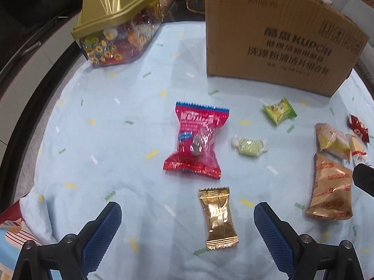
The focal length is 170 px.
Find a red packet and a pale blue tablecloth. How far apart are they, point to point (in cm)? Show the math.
Red packet: pixel (196, 141), depth ≈ 15.7 cm
Pale blue tablecloth: pixel (106, 140), depth ≈ 19.5 cm
Gap across the image ≈ 11.0 cm
Depth gap = 19.5 - 15.7 = 3.8 cm
Straight-line distance = √(gap across the image² + depth gap²) = √(11.0² + 3.8²) = 11.6 cm
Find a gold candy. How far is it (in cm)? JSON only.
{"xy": [218, 218], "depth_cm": 14.8}
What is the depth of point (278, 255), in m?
0.069
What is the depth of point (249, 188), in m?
0.161
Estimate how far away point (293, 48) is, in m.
0.149
